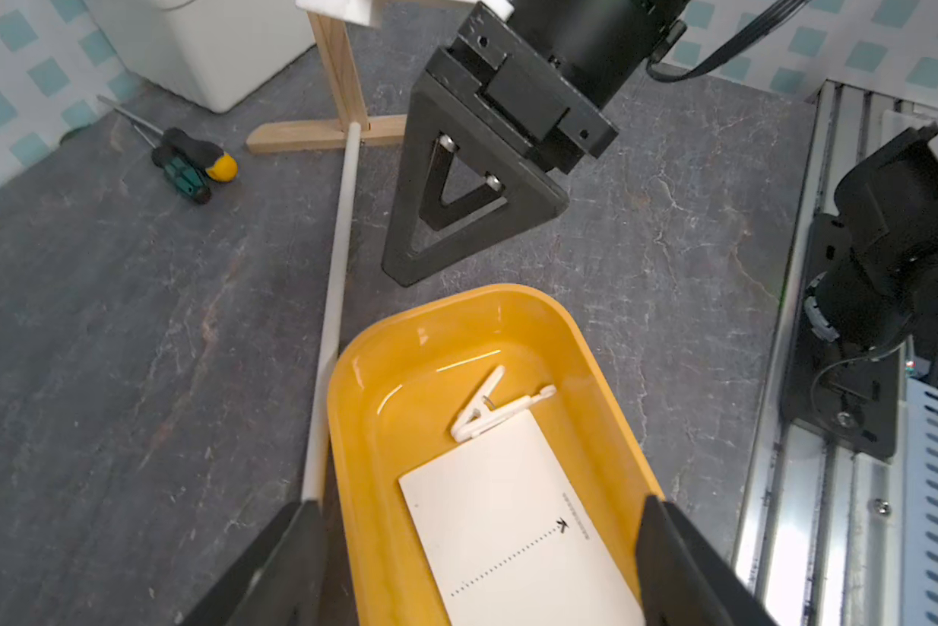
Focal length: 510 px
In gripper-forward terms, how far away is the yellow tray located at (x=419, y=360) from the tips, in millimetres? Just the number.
230
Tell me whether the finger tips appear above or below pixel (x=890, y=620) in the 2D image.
Above.
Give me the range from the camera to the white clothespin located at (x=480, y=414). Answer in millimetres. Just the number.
360
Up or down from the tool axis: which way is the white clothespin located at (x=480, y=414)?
down
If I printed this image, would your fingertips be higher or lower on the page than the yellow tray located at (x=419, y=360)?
Lower.
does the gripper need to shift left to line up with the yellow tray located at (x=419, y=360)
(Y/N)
Y.
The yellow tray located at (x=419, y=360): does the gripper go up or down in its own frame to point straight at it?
down
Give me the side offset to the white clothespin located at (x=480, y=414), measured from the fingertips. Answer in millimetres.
right by 4
